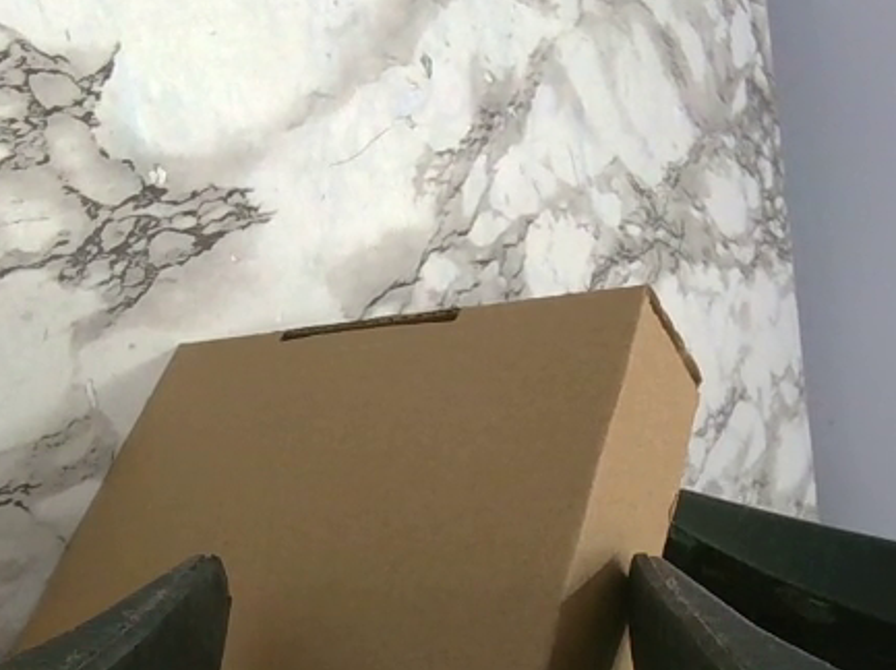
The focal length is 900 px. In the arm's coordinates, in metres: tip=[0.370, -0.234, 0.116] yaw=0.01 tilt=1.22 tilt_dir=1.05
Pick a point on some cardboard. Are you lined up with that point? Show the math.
Cardboard: pixel (416, 466)
Spot straight below the gripper: (421, 574)
Gap right in the picture ≈ 0.007 m
Gap up in the picture ≈ 0.019 m
Picture right, in the arm's axes = (cos(yaw), sin(yaw)) = (cos(0.01), sin(0.01)) = (1.000, 0.010)
Picture up, in the arm's axes = (-sin(yaw), cos(yaw)) = (-0.010, 1.000)
Move = gap right × picture right + gap up × picture up = 0.007 × (1.000, 0.010) + 0.019 × (-0.010, 1.000) = (0.007, 0.019) m
Goal = tip + move = (0.370, -0.234) + (0.007, 0.019) = (0.377, -0.215) m
Length of the move = √(0.007² + 0.019²) = 0.02025 m
Lined up (within 0.02 m)? 0.02025 ≥ 0.02, so no
